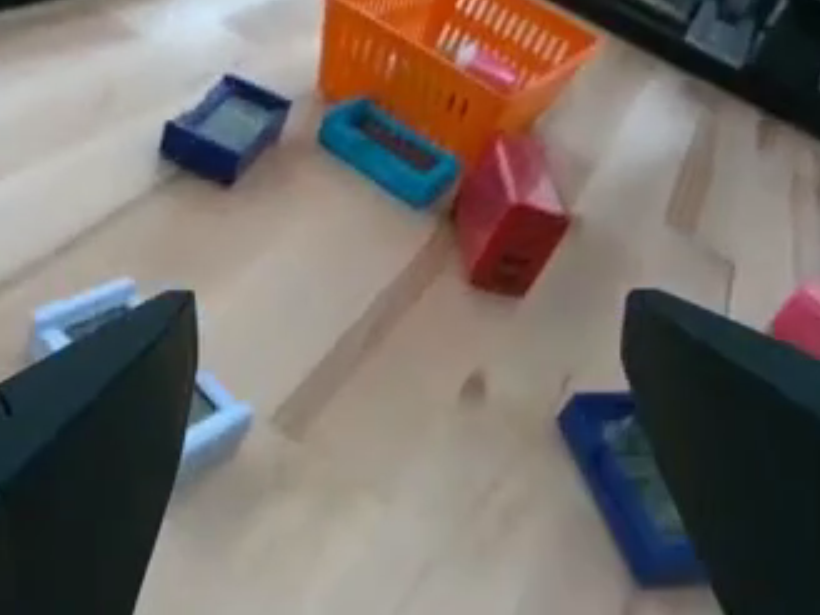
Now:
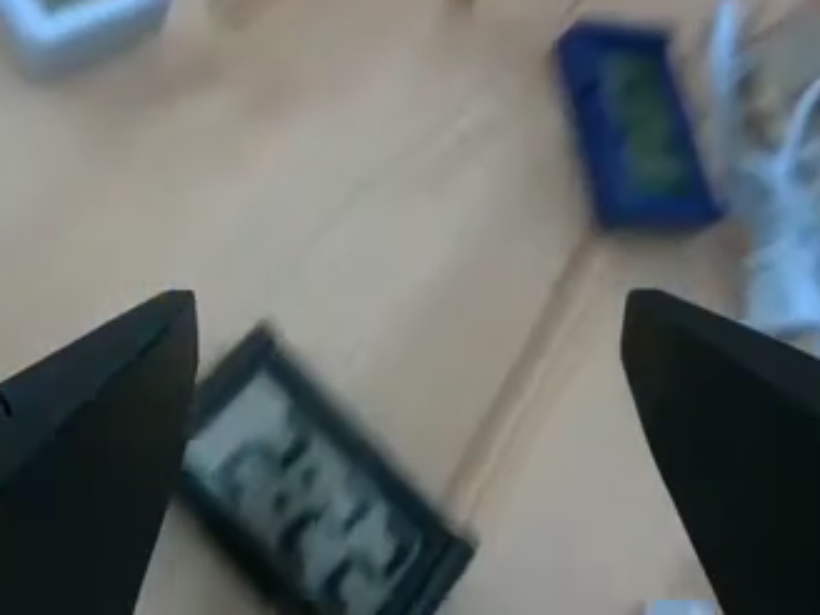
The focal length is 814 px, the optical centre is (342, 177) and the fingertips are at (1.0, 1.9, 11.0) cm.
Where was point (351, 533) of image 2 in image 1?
out of view
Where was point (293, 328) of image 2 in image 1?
out of view
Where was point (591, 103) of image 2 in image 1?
[604, 465]
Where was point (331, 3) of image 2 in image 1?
[370, 409]
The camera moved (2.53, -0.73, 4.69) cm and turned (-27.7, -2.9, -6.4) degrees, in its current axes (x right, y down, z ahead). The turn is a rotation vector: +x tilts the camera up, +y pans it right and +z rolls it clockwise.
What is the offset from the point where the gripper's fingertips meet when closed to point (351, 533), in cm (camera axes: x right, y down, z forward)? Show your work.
In image 1: out of view, so can't triangulate
Depth ≈ 15.5 cm
Right of the camera = (x − centre x) × depth ÷ focal length = (351 − 342) × 15.5 ÷ 814 = 0.2 cm
Down from the camera = (y − centre y) × depth ÷ focal length = (533 − 177) × 15.5 ÷ 814 = 6.8 cm
Offset = (right, down, depth) − fingertips = (0.2, 6.8, 15.5) − (1.0, 1.9, 11.0) = (-0.8, 4.9, 4.5) cm
If I closed now, would that point be between the fingertips? no
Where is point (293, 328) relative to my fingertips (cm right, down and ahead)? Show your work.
In image 1: out of view, so can't triangulate
Depth ≈ 18.0 cm
Right of the camera = (x − centre x) × depth ÷ focal length = (293 − 342) × 18.0 ÷ 814 = -1.1 cm
Down from the camera = (y − centre y) × depth ÷ focal length = (328 − 177) × 18.0 ÷ 814 = 3.3 cm
Offset = (right, down, depth) − fingertips = (-1.1, 3.3, 18.0) − (1.0, 1.9, 11.0) = (-2.1, 1.4, 7.0) cm
If I closed now, would that point be between the fingertips? no
